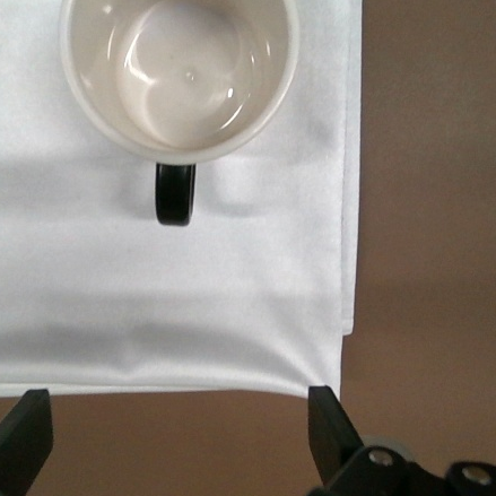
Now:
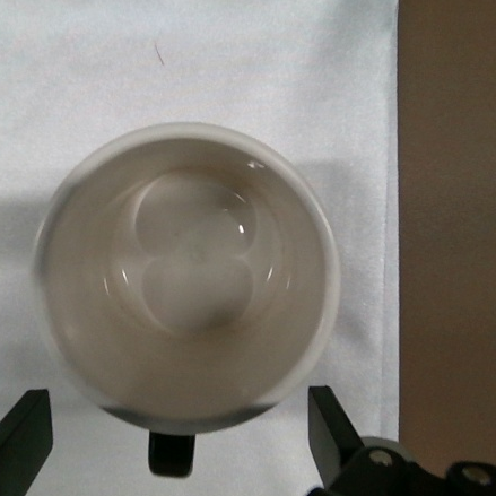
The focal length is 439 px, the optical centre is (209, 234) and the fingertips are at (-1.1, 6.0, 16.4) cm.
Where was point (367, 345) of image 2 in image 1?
[331, 145]
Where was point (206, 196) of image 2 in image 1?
[197, 22]
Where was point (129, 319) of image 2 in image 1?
[135, 127]
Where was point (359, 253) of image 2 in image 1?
[326, 65]
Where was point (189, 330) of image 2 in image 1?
[184, 140]
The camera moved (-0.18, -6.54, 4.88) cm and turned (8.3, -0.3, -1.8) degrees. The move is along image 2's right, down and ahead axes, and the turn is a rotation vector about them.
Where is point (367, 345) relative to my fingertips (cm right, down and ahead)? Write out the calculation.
Match in image 1: (331, 145)
Lens distortion: small
Corrected for the turn = (331, 145) rotated by (-8.3, 0.3, 1.8) degrees = (333, 213)
Shift in y = 213 − 345 = -132 px
Pixels from centre = 213 − 234 = -21 px
Depth = (focal length × move down − pixels from centre × move ahead) ÷ shift = (439 × (-6.54) − (-21) × 4.88) ÷ (-132) = (-2871.06 − (-102.48)) ÷ (-132) = -2768.58 ÷ (-132) = 21.0 cm
Right of the camera = (x − centre x) × depth ÷ focal length = (367 − 209) × 21.0 ÷ 439 = 7.6 cm
Down from the camera = (y − centre y) × depth ÷ focal length = (345 − 234) × 21.0 ÷ 439 = 5.3 cm
From the fingertips = (right, down, depth) − fingertips = (7.6, 5.3, 21.0) − (-1.1, 6.0, 16.4) = (8.7, -0.7, 4.6) cm
Between the fingers? no
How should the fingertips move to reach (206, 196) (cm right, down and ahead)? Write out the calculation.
Match in image 1: (197, 22)
Lens distortion: small
Corrected for the turn = (197, 22) rotated by (-8.3, 0.3, 1.8) degrees = (205, 96)
Shift in y = 96 − 196 = -100 px
Pixels from centre = 96 − 234 = -138 px
Depth = (focal length × move down − pixels from centre × move ahead) ÷ shift = (439 × (-6.54) − (-138) × 4.88) ÷ (-100) = (-2871.06 − (-673.44)) ÷ (-100) = -2197.62 ÷ (-100) = 22.0 cm
Right of the camera = (x − centre x) × depth ÷ focal length = (206 − 209) × 22.0 ÷ 439 = -0.2 cm
Down from the camera = (y − centre y) × depth ÷ focal length = (196 − 234) × 22.0 ÷ 439 = -1.9 cm
From the fingertips = (right, down, depth) − fingertips = (-0.2, -1.9, 22.0) − (-1.1, 6.0, 16.4) = (0.9, -7.9, 5.6) cm
Between the fingers? no
